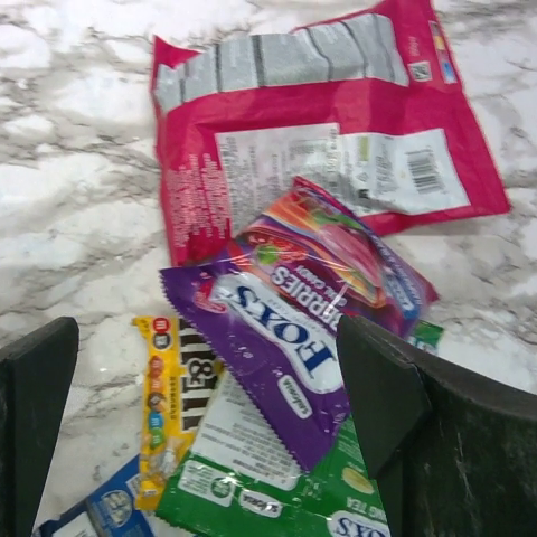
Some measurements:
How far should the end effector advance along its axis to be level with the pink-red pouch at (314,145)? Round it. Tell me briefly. 0.19 metres ahead.
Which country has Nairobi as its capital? Kenya
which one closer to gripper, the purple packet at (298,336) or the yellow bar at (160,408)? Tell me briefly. Nearer: the purple packet
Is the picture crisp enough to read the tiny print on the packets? No, the image is a bit soft and the tiny print is mostly unreadable.
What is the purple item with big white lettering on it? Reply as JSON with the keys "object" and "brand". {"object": "candy packet", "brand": "Fox's"}
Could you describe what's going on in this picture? Several colourful snack and sweet packets are lying in a loose pile on a white and grey marble-patterned surface. A large pinkish-red pouch lies at the top, with purple, yellow, green and blue packets below it. Dark gripper fingers reach in from the left and right edges.
